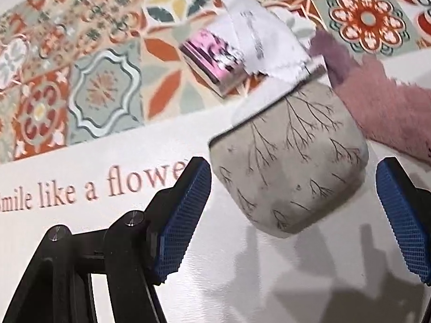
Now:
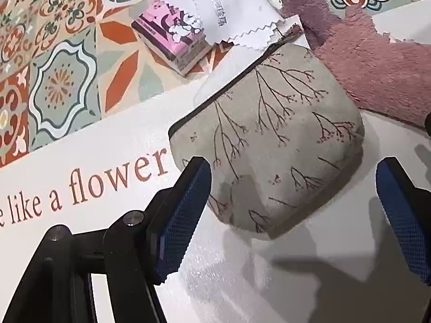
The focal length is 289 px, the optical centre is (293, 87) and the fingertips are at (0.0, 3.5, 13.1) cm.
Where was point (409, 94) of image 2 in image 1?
[407, 130]
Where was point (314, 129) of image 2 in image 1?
[330, 152]
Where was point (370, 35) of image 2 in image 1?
[380, 79]
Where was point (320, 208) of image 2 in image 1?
[330, 213]
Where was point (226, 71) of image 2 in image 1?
[261, 98]
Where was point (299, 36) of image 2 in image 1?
[322, 75]
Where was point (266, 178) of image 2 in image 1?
[290, 186]
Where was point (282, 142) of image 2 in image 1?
[305, 159]
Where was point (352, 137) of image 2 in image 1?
[359, 160]
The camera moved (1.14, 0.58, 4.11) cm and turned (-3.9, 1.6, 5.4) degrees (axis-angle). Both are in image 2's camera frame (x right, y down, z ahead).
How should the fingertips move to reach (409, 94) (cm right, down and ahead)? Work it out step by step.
Match in image 1: (407, 130)
Lens distortion: small
Without the rotation = (407, 130) rotated by (3.9, -1.6, -5.4) degrees = (400, 99)
Disparity in x = 400 - 409 = -9 px, too small to triangulate
Depth ≈ 16.6 cm
Right of the camera ≈ 7.1 cm
Down from the camera ≈ 0.5 cm
From the fingertips = (right, down, depth) - fingertips = (7.1, 0.5, 16.6) - (0.0, 3.5, 13.1) = (7.1, -3.0, 3.5) cm
Would the fingertips close on that exact spot? no
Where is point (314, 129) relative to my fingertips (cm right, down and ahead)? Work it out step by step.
Match in image 1: (330, 152)
Lens distortion: too large to triangulate
Depth ≈ 14.2 cm
Right of the camera = (x - centre x) × depth / focal length = (314 - 293) × 14.2 / 289 = 1.0 cm
Down from the camera = (y - centre y) × depth / focal length = (129 - 87) × 14.2 / 289 = 2.1 cm
From the fingertips = (right, down, depth) - fingertips = (1.0, 2.1, 14.2) - (0.0, 3.5, 13.1) = (1.0, -1.4, 1.1) cm
Would the fingertips close on that exact spot? maybe
